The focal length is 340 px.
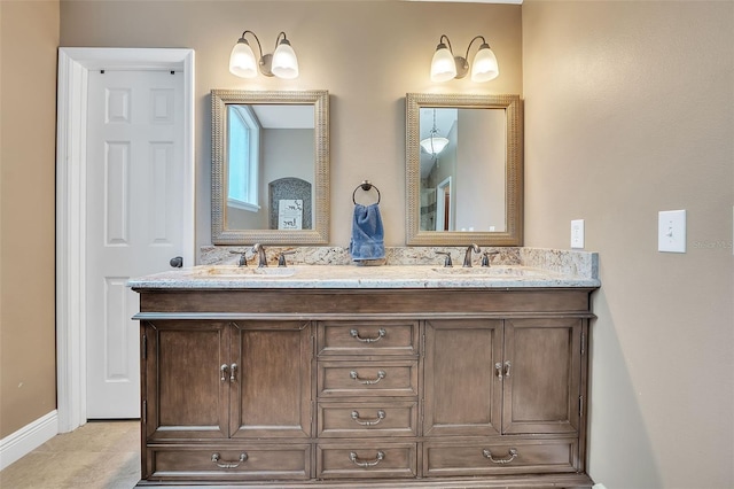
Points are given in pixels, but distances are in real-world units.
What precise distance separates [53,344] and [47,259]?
0.44 meters

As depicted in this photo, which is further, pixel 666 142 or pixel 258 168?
pixel 258 168

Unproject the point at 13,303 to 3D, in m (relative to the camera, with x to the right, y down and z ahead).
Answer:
(-1.63, 0.27, 1.57)

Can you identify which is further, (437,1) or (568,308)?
(437,1)

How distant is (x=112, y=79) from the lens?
1.86 metres

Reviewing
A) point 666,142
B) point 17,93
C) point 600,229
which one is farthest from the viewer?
point 17,93

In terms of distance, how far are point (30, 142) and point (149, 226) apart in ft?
2.03

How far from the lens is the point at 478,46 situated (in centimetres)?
182

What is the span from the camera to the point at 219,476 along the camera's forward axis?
127cm

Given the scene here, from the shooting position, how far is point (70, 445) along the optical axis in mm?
1669

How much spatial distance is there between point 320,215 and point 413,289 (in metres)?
0.75

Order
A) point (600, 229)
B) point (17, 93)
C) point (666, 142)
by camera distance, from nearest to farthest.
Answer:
point (666, 142) → point (600, 229) → point (17, 93)

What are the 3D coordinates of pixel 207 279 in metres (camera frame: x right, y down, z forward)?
(-0.59, 0.13, 1.25)

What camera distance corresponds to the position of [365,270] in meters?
1.63

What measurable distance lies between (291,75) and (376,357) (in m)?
1.42

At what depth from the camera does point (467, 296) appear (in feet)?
4.19

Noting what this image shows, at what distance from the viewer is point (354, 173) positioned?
5.99ft

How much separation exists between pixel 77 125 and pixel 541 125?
7.84ft

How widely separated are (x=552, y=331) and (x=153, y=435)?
1.54 meters

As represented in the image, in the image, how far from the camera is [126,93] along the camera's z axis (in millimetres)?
1872

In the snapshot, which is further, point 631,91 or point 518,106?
point 518,106

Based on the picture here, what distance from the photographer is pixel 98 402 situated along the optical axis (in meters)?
1.88

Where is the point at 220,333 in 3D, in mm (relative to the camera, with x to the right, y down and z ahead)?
(-542, 330, 1264)
